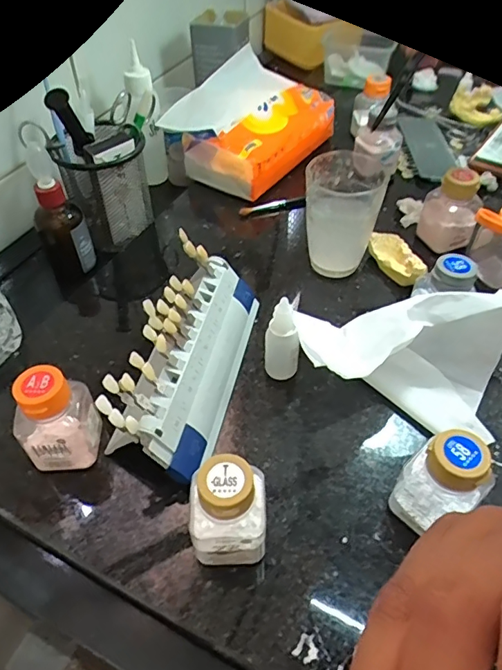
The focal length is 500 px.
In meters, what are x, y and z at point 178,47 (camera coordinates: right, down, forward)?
(-0.092, -0.364, 0.629)

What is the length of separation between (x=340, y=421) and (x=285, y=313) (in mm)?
88

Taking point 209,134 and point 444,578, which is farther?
point 209,134

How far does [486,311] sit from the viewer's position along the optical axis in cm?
34.9

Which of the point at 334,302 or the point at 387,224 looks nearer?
the point at 334,302

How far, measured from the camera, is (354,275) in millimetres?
459

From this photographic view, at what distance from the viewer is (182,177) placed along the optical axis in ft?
1.896

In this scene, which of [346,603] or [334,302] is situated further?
[334,302]

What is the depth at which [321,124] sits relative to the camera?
0.566 meters

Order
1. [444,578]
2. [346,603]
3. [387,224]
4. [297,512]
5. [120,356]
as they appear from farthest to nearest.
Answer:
[387,224]
[120,356]
[297,512]
[346,603]
[444,578]

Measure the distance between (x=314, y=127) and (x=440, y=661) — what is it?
1.772 ft

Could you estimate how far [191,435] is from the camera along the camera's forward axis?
0.323 metres

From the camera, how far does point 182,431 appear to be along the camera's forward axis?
0.319m

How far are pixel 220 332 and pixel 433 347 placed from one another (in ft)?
0.515

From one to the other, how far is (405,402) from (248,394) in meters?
0.113

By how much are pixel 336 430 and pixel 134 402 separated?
0.142m

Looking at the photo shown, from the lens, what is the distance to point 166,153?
0.575 m

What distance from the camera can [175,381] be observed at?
1.085 feet

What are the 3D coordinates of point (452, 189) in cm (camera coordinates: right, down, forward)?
(17.7, -12.7, 43.6)

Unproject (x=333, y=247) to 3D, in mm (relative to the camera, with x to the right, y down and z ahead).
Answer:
(69, -73, 417)

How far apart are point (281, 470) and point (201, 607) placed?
0.094 metres

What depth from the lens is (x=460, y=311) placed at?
0.350m

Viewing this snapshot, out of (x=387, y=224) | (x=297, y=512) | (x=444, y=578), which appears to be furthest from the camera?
(x=387, y=224)
